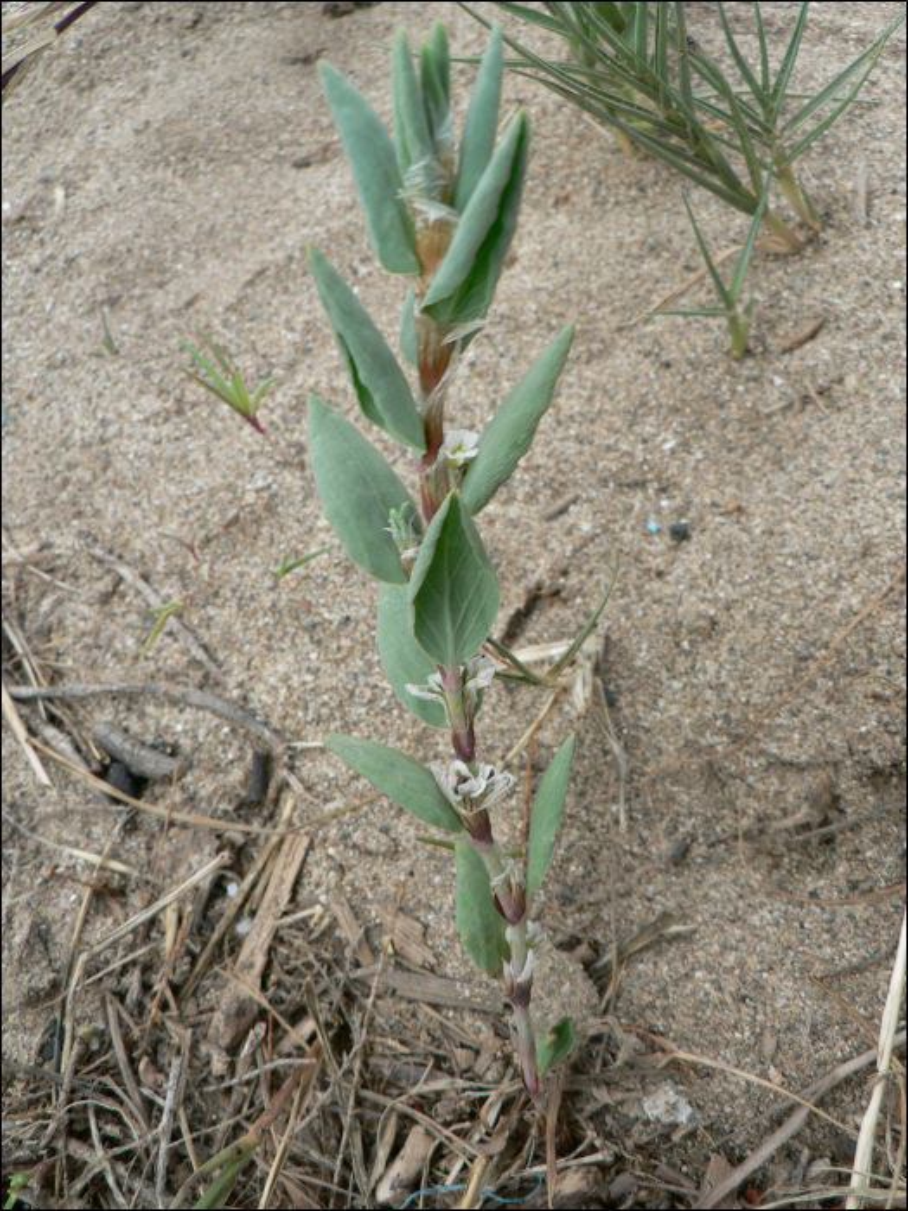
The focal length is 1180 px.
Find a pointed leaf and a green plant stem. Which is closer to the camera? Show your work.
Pointed leaf: pixel (372, 172), depth ≈ 16.1 cm
Green plant stem: pixel (519, 961), depth ≈ 21.1 cm
Compare the depths: 16.1 < 21.1
Closer to the camera: pointed leaf
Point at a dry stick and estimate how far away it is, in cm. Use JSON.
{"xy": [881, 1080], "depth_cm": 23.5}
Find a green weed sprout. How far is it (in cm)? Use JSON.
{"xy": [455, 483], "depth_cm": 18.0}
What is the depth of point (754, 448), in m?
0.32
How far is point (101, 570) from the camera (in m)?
0.34
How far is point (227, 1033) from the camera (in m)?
0.26
